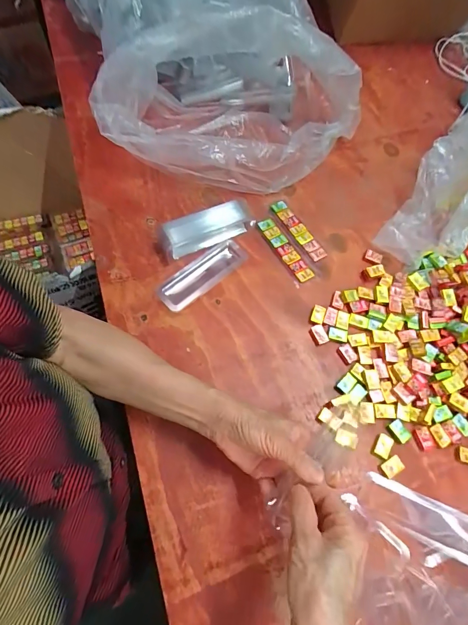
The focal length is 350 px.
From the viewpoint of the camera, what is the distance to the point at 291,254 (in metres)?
0.522

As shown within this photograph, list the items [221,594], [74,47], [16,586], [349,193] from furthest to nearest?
[74,47] → [349,193] → [221,594] → [16,586]

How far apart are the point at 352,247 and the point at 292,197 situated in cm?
12.7

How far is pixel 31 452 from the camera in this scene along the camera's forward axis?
27.4cm

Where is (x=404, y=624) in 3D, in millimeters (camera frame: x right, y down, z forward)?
(168, 307, 348)

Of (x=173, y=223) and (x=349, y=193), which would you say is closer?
(x=173, y=223)

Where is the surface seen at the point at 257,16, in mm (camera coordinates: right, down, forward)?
(36, -442, 526)

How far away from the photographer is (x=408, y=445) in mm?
426

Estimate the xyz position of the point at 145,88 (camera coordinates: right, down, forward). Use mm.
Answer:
(-143, -363, 572)

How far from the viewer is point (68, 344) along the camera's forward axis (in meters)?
0.355

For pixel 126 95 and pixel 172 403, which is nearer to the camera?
pixel 172 403

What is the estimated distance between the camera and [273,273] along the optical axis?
1.682ft

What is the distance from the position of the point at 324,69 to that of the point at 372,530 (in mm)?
644

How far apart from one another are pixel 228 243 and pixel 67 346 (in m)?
0.269

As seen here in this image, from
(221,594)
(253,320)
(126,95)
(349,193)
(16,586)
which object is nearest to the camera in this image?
(16,586)

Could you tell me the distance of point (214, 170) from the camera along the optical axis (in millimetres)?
546

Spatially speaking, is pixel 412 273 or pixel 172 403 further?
pixel 412 273

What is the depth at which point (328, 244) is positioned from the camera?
55.2 cm

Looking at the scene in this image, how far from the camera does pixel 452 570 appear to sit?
0.363m

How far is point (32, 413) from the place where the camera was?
27.6 centimetres

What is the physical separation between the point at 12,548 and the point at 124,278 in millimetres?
324

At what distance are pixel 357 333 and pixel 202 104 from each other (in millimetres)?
486

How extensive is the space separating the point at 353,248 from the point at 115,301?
36.2cm
